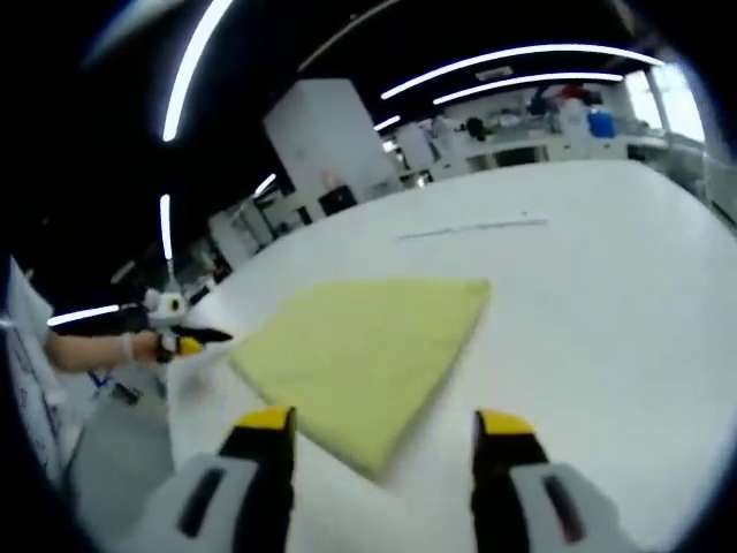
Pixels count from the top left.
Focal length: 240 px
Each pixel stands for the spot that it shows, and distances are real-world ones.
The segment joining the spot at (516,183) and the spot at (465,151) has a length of 1.894 m.
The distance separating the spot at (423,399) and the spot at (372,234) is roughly 0.511 m.
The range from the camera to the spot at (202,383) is 0.335 m.
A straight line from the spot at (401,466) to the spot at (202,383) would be 0.402 m long.
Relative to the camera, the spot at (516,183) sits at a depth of 0.524 m.
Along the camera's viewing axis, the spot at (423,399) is 0.161 m out.
